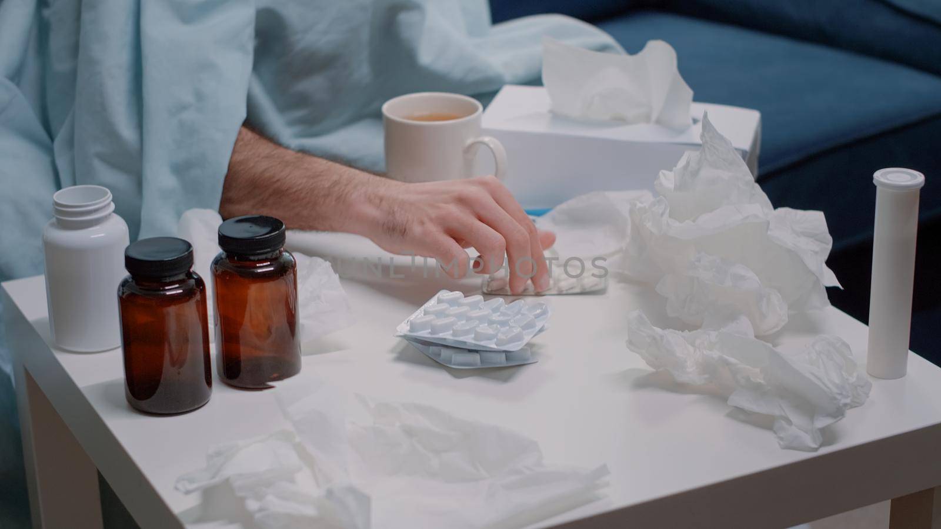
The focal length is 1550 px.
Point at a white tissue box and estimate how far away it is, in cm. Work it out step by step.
Pixel: (596, 147)
Endpoints: (477, 156), (760, 141)
Span in pixels = √((760 − 477)² + (156 − 141)²) = 283 px
Physical span ≈ 24.9 cm
Depth = focal length × physical span ÷ span in pixels = 1550 × 24.9 ÷ 283 = 136.4 cm
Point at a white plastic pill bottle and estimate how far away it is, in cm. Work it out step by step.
Pixel: (84, 268)
Endpoints: (84, 186), (84, 351)
Span in pixels = 351 − 186 = 165 px
Physical span ≈ 10.9 cm
Depth = focal length × physical span ÷ span in pixels = 1550 × 10.9 ÷ 165 = 102.4 cm
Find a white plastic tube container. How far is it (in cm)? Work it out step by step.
Pixel: (892, 271)
Endpoints: (887, 377), (900, 167)
Span in pixels = √((900 − 887)² + (377 − 167)²) = 210 px
Physical span ≈ 13.3 cm
Depth = focal length × physical span ÷ span in pixels = 1550 × 13.3 ÷ 210 = 98.2 cm
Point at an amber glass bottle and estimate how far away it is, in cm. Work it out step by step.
Pixel: (164, 328)
Endpoints: (157, 237), (170, 412)
Span in pixels = √((170 − 157)² + (412 − 237)²) = 175 px
Physical span ≈ 10.8 cm
Depth = focal length × physical span ÷ span in pixels = 1550 × 10.8 ÷ 175 = 95.7 cm
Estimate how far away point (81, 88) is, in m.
1.337
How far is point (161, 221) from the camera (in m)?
1.297
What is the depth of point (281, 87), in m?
1.538
